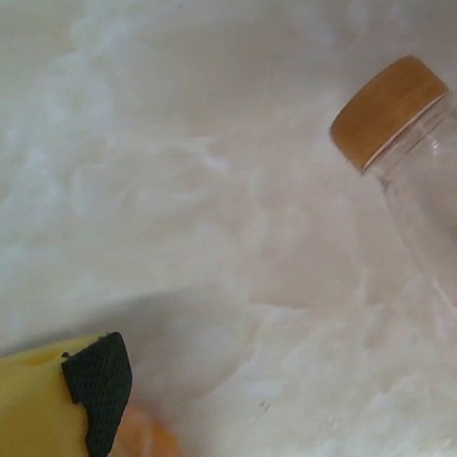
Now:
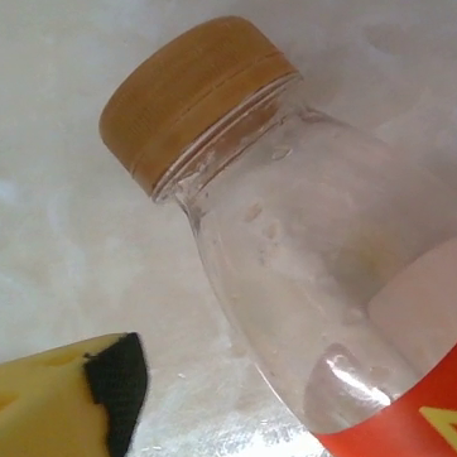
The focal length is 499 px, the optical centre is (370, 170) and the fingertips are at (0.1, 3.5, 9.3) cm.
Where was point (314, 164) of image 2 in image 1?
out of view
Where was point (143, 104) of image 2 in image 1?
[365, 109]
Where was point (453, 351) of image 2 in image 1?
out of view
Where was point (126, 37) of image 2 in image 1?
[318, 67]
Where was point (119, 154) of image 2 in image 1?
[338, 145]
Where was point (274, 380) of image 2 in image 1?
[444, 287]
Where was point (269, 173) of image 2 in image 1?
[435, 155]
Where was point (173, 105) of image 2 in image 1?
[384, 110]
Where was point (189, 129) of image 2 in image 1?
[388, 128]
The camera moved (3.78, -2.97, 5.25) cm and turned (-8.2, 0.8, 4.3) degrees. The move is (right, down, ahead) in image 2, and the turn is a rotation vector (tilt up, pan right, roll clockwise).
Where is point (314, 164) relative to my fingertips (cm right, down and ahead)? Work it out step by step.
Match in image 1: out of view, so can't triangulate
Estimated depth ~ 9.7 cm
Right of the camera = (x - centre x) * depth / focal length = (314 - 370) * 9.7 / 499 = -1.1 cm
Down from the camera = (y - centre y) * depth / focal length = (164 - 170) * 9.7 / 499 = -0.1 cm
From the fingertips = (right, down, depth) - fingertips = (-1.1, -0.1, 9.7) - (0.1, 3.5, 9.3) = (-1.2, -3.6, 0.4) cm
Between the fingers? no
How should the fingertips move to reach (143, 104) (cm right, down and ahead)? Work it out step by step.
Match in image 1: (365, 109)
Lens distortion: small
Corrected for the turn = (365, 109) rotated by (8.2, -0.8, -4.3) degrees = (350, 36)
Disparity in x = 350 - 143 = 207 px
Pixels from centre = 350 - 370 = -20 px
Depth = (focal length * move right - pixels from centre * move ahead) / disparity = (499 * 3.78 - (-20) * 5.25) / 207 = (1886.22 - (-105)) / 207 = 1991.22 / 207 = 9.6 cm
Right of the camera = (x - centre x) * depth / focal length = (143 - 370) * 9.6 / 499 = -4.4 cm
Down from the camera = (y - centre y) * depth / focal length = (104 - 170) * 9.6 / 499 = -1.3 cm
From the fingertips = (right, down, depth) - fingertips = (-4.4, -1.3, 9.6) - (0.1, 3.5, 9.3) = (-4.5, -4.8, 0.3) cm
Between the fingers? no
